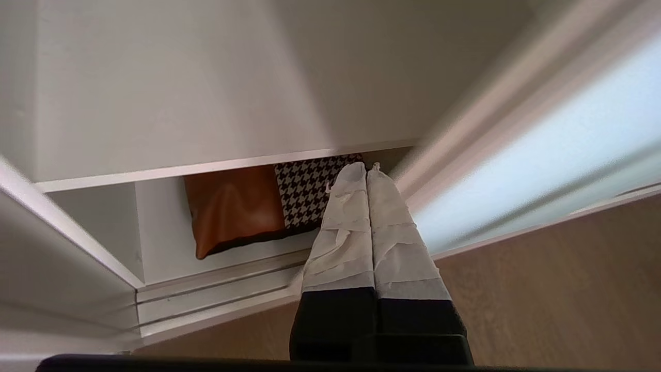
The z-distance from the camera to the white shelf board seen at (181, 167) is 307 mm.
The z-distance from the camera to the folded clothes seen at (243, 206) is 669 mm.
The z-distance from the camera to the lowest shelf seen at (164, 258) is 687 mm.
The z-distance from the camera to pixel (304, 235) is 785 mm.
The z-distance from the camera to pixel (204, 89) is 346 mm.
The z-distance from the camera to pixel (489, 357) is 868 mm.
